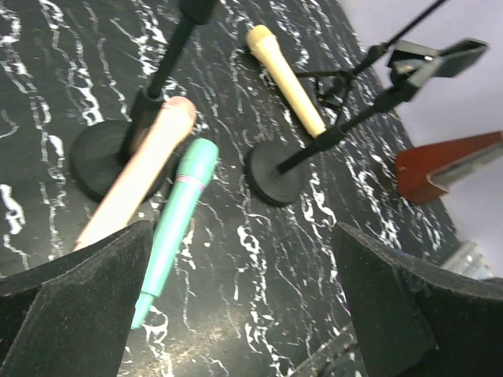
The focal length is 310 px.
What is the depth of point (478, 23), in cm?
64.5
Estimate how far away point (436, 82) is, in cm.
72.1
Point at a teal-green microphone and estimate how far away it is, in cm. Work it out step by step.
Position in the image: (196, 168)
Opposite edges: (138, 328), (206, 140)
Span in the image = √((206 − 138)² + (328 − 140)²) = 200 px
Physical span ≈ 23.2 cm
Depth = focal length × physical span / span in the image = 310 × 23.2 / 200 = 36.0 cm
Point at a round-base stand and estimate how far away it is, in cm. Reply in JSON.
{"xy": [97, 166], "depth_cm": 34.2}
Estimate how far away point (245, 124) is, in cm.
50.1
